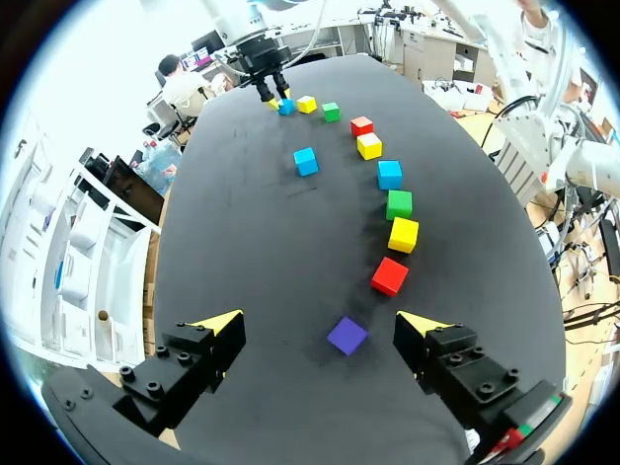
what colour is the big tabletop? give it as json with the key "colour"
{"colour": "dark grey"}

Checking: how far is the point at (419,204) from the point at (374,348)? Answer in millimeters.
198

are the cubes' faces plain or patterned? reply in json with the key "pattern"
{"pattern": "plain"}

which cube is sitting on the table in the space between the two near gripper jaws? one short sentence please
the purple cube is between the two near jaws.

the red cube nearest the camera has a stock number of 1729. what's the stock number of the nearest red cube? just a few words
stock number 1729

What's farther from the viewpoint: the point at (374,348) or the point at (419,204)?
point at (419,204)

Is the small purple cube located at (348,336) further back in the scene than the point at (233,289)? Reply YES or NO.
NO

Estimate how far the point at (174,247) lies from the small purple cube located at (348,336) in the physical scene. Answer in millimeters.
341

